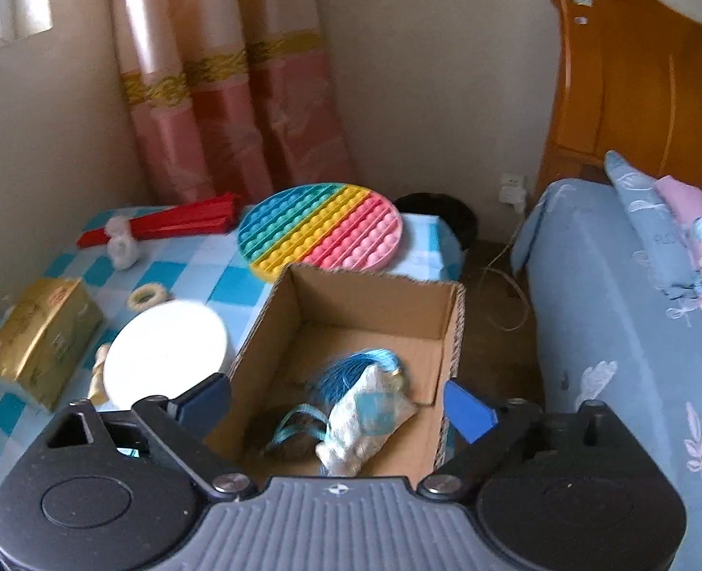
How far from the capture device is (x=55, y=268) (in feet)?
1.339

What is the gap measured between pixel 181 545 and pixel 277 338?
23.2 centimetres

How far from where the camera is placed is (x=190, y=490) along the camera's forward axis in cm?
5.0

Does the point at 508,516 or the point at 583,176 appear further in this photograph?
the point at 583,176

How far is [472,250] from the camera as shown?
1198mm

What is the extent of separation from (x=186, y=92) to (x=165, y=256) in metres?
0.268

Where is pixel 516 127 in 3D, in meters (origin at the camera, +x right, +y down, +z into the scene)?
(0.497, -0.471, 0.914)

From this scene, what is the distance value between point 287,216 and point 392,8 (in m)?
0.770

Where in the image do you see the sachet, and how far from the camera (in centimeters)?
(368,414), 22.7 centimeters

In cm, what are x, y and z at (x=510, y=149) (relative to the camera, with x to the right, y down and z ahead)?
(49.2, -41.9, 96.9)

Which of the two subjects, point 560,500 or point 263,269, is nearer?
point 560,500

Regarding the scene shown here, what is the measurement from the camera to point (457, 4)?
714 millimetres

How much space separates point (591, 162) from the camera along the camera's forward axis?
2.456 feet

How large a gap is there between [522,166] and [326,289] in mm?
985

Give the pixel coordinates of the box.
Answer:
(451, 313)

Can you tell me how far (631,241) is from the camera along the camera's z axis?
602 mm

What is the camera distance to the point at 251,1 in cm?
52.6

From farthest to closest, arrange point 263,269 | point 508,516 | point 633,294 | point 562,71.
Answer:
1. point 562,71
2. point 633,294
3. point 263,269
4. point 508,516

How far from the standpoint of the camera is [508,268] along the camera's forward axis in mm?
1104
